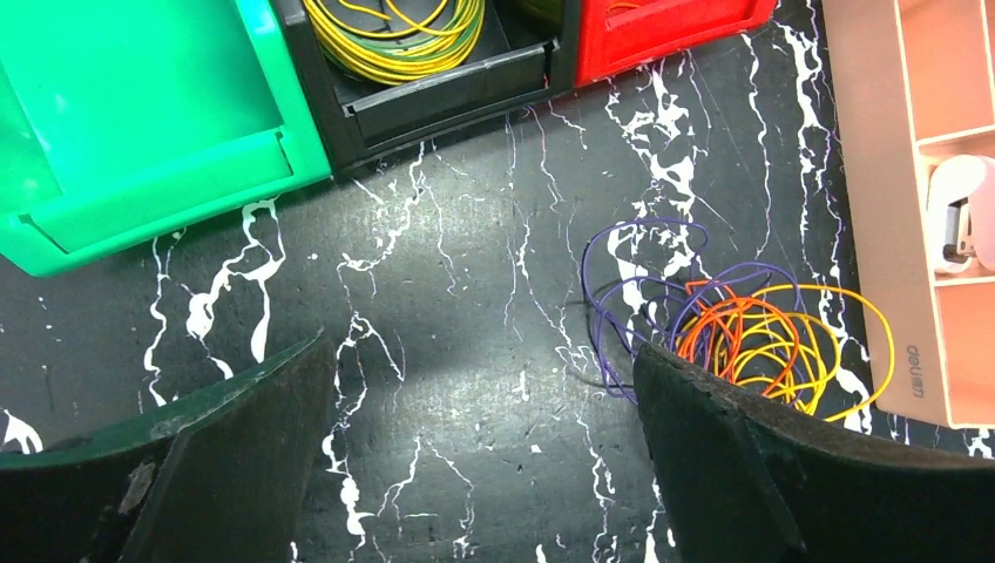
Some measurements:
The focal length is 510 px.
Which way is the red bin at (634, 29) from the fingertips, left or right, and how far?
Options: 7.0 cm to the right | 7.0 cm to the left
7.0 cm to the right

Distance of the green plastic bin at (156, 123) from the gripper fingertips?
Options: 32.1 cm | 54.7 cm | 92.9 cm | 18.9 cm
18.9 cm

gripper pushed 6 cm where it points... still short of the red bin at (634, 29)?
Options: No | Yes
Yes

